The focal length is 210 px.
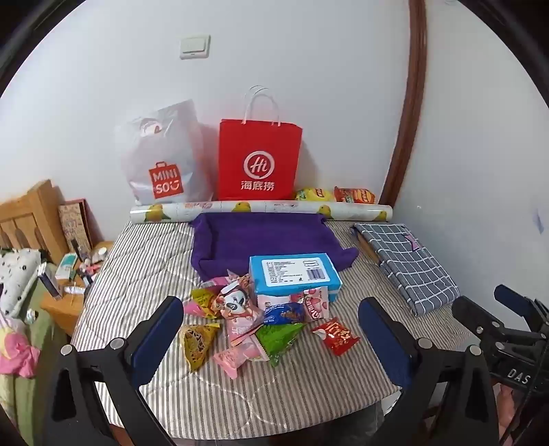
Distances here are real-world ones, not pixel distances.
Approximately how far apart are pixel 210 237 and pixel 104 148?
0.530 meters

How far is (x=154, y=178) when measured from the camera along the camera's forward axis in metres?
0.500

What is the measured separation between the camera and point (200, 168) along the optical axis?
54.3cm

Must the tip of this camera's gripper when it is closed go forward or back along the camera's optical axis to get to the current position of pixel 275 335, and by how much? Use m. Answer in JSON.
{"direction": "forward", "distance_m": 0.145}

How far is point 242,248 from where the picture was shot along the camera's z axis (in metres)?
0.497

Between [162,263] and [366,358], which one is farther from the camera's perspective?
[162,263]

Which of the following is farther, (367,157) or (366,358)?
(367,157)

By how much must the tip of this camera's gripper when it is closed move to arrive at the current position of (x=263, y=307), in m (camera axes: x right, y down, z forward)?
(-0.011, 0.079, 0.201)

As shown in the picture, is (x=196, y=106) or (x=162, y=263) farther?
(x=196, y=106)

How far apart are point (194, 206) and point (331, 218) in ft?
1.367

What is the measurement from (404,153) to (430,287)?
0.562m

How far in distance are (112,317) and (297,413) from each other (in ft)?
1.148

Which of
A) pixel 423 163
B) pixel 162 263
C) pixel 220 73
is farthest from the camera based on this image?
pixel 423 163

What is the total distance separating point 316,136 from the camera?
0.653 metres

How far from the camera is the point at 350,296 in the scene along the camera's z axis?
40.8 centimetres

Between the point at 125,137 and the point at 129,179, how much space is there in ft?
0.420

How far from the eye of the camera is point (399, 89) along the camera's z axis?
0.556 metres

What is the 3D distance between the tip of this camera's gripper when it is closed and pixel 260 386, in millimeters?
211

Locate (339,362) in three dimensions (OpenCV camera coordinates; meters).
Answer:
(0.112, 0.201, 0.285)

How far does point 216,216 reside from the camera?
554 mm

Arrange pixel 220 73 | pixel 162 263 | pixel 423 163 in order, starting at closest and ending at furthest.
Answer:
pixel 162 263 < pixel 220 73 < pixel 423 163

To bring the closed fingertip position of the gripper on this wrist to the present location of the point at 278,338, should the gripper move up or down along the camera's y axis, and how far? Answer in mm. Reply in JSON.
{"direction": "down", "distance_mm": 105}

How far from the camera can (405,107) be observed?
595mm

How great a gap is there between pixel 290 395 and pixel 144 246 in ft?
1.497

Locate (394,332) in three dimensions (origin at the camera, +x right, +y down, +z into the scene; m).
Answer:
(0.051, 0.039, 0.070)

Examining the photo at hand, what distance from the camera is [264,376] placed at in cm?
26.0

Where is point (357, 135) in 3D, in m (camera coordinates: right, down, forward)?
(0.321, -0.381, 0.669)
